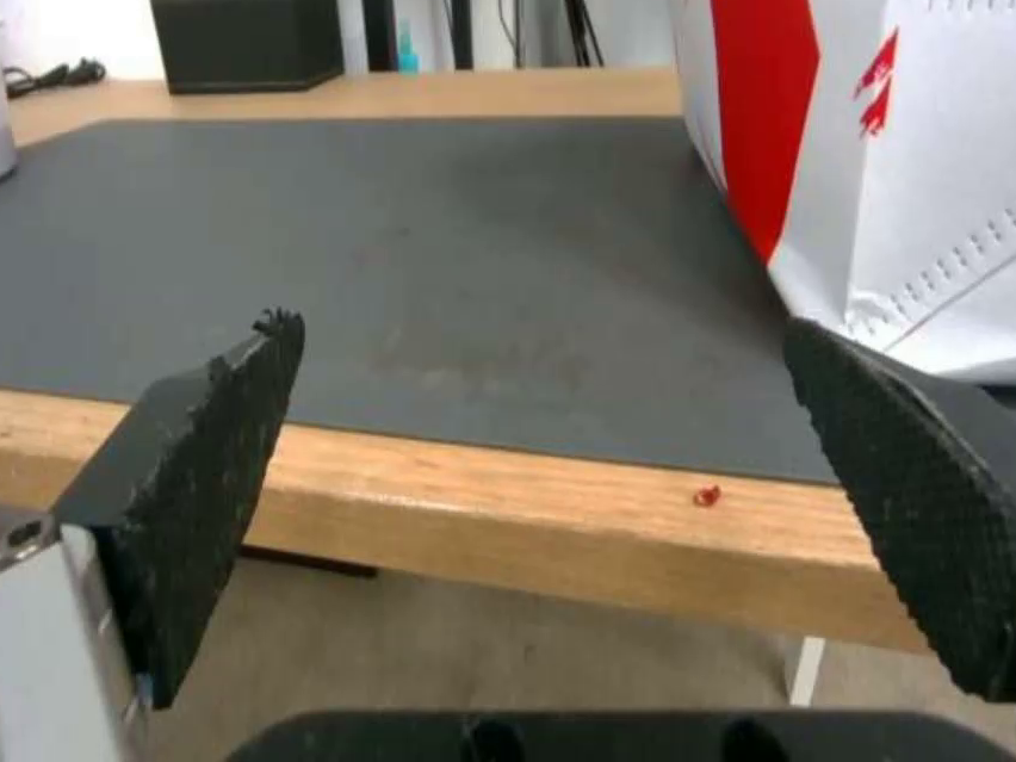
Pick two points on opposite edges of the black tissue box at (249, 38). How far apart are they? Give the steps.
True span ≈ 22.5 cm
Edges: (160, 45), (339, 32)
Span in pixels = √((339 - 160)² + (45 - 32)²) = 179 px
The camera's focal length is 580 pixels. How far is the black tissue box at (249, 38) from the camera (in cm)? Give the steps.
Distance = focal length × true span / span in pixels = 580 × 22.5 / 179 = 72.9 cm
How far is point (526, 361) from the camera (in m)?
0.244
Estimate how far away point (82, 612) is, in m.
0.064
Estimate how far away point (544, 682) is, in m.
1.040
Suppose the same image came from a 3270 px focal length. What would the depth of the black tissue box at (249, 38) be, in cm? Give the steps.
Distance = focal length × true span / span in pixels = 3270 × 22.5 / 179 = 411.0 cm
